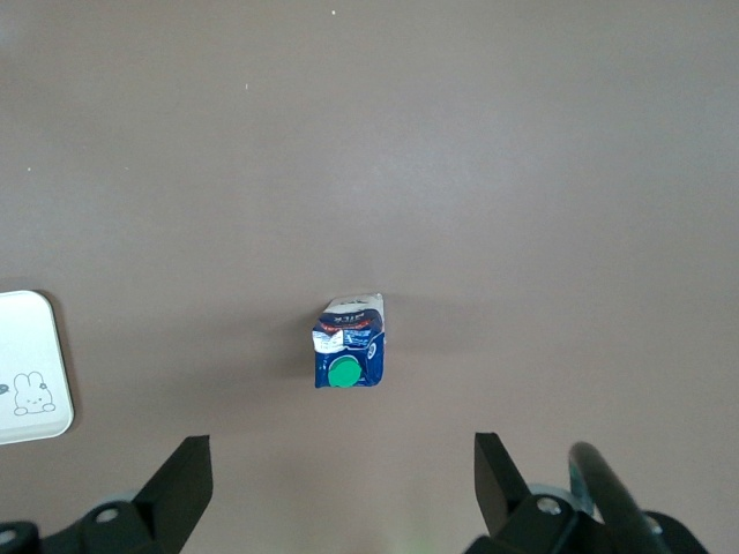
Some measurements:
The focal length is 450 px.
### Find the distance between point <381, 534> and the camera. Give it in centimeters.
69.3

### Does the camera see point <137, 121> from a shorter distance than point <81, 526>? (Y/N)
N

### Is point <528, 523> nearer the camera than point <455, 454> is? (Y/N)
Y

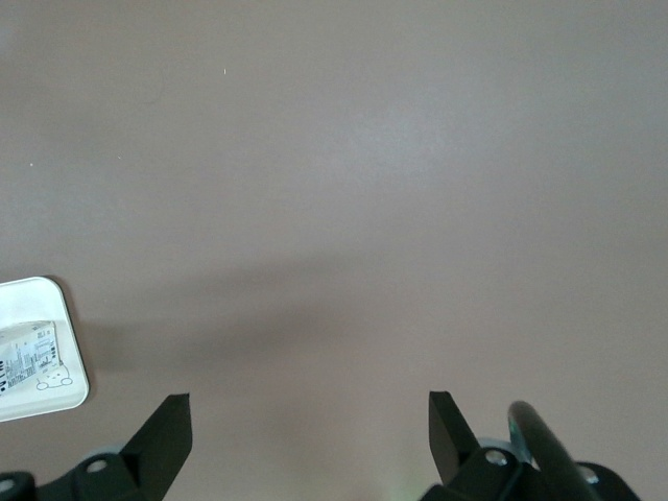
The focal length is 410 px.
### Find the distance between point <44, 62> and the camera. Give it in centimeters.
57.7

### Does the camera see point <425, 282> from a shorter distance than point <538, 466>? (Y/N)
N

